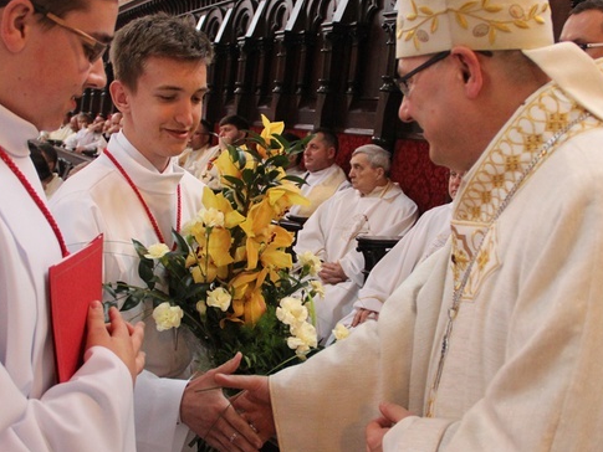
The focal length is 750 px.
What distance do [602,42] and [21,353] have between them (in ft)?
9.23

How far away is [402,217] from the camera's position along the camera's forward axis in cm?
566

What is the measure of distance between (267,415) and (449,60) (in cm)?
99

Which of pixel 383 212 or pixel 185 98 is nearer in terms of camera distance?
pixel 185 98

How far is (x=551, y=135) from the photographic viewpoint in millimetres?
1414

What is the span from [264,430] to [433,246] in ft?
8.54

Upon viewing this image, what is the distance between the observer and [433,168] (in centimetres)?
565

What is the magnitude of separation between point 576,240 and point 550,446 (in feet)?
1.12

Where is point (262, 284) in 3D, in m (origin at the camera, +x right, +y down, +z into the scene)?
(-0.11, 0.17, 2.13)

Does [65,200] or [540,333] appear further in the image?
[65,200]

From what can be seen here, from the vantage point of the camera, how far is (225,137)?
24.2 ft

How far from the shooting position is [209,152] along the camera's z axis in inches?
341

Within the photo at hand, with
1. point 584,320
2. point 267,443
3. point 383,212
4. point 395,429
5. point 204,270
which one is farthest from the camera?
point 383,212

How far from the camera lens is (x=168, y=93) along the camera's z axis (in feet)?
7.24

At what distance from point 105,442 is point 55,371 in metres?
0.17

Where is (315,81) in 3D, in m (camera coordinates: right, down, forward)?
(0.13, -1.40, 7.25)

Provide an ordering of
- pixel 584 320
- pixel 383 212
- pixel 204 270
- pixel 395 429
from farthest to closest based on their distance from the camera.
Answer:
pixel 383 212 > pixel 204 270 > pixel 395 429 > pixel 584 320

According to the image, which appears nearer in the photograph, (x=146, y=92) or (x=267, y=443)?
(x=146, y=92)

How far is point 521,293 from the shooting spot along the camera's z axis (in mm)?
1299

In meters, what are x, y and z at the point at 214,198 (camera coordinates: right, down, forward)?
(-0.24, -0.08, 2.03)

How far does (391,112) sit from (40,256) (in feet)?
16.2

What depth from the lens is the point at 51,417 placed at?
1158mm

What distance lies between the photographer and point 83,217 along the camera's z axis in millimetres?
1967
